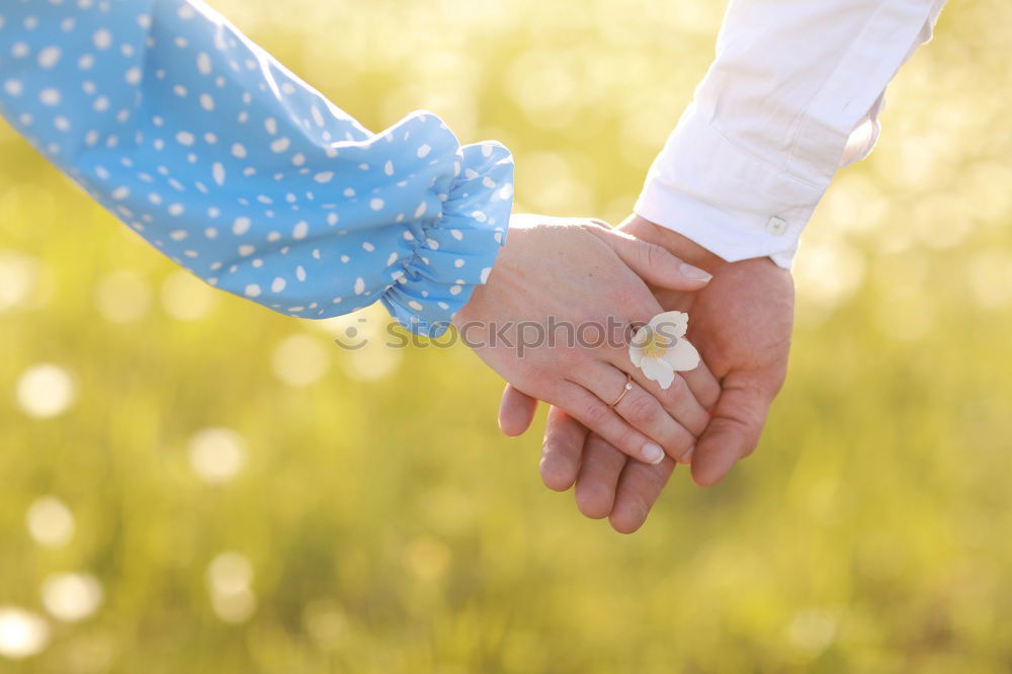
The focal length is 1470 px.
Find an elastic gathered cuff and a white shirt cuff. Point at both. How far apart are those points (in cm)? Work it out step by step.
Elastic gathered cuff: at (454, 243), depth ≈ 83.7 cm
White shirt cuff: at (726, 196), depth ≈ 90.3 cm
Offset across the image ≈ 16.8 cm
Depth offset = 90.3 - 83.7 = 6.6 cm
Distance = √(offset across the image² + depth offset²) = √(16.8² + 6.6²) = 18.0 cm
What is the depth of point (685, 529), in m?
1.125
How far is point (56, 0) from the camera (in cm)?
71.2
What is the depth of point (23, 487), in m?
1.052
